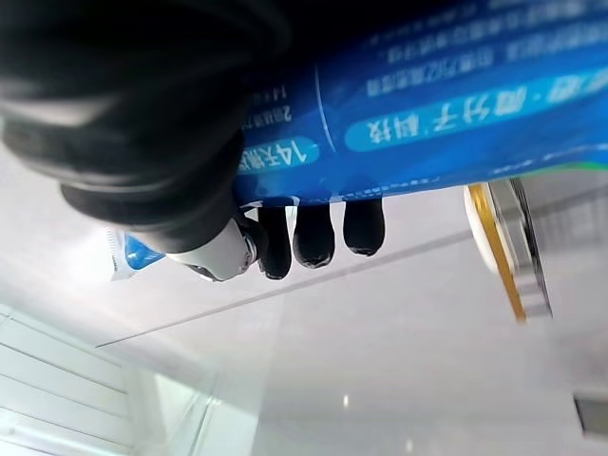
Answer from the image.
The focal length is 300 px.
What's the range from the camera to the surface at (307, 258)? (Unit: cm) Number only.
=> 12.2
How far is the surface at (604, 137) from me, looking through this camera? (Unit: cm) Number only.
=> 6.9
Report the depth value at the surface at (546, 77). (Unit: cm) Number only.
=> 6.8
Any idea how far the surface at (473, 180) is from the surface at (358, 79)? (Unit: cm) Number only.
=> 4.4
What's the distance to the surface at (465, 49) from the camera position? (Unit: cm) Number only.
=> 6.9
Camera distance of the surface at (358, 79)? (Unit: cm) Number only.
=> 7.7
